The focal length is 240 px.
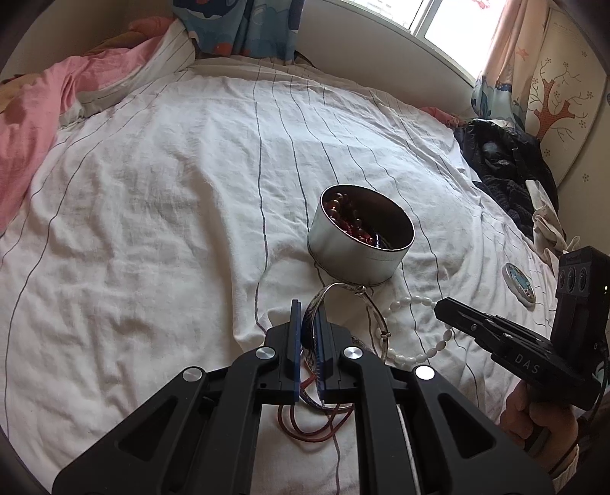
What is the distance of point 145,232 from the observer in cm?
16.2

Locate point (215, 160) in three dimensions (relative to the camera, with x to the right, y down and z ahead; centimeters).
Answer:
(-9.8, -9.9, 24.0)

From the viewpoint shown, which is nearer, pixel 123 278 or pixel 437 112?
pixel 123 278

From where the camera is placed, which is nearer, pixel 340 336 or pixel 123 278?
pixel 340 336

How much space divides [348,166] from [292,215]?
0.160 meters

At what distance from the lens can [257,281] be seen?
167mm

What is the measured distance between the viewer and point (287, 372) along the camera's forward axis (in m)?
0.070

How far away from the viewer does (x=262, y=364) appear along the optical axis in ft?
0.228

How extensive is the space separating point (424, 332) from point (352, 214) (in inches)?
5.67

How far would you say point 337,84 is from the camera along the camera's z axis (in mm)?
739

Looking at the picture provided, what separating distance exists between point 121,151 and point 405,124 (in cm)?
79.0

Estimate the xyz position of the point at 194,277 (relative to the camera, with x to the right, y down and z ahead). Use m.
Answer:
(-0.077, 0.021, 0.153)

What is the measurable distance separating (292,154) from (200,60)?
623mm

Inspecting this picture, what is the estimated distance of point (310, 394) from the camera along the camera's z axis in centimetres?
13.1

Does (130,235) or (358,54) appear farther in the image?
(358,54)

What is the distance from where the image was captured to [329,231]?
19.5 centimetres

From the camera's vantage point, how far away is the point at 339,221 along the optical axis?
23.8cm
